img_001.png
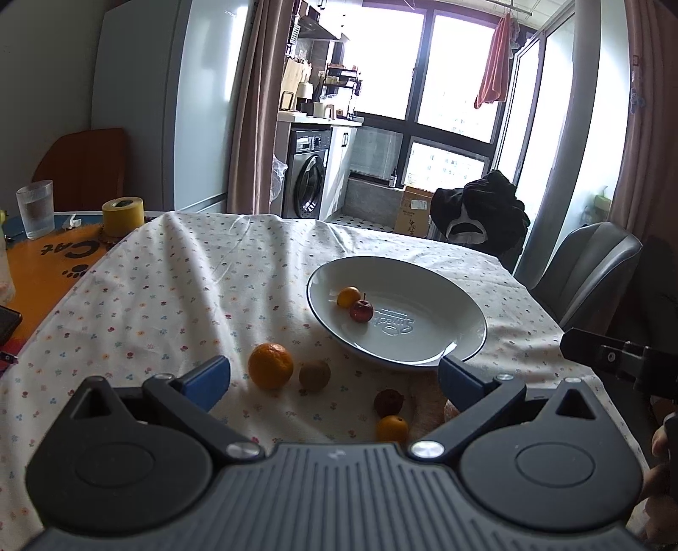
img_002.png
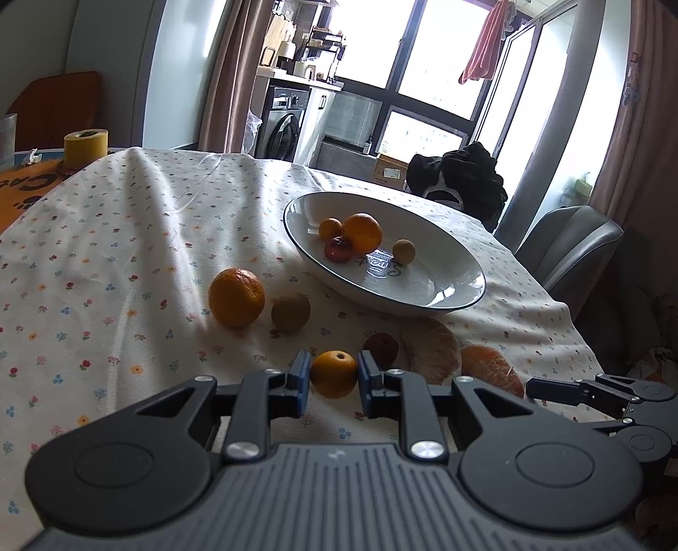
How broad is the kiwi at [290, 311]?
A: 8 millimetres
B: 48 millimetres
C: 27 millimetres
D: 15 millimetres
C
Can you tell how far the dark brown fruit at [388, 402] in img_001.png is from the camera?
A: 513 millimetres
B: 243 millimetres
B
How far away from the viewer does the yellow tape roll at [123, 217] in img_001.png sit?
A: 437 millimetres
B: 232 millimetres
A
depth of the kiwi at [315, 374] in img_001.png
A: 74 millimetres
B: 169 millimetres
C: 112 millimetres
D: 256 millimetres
D
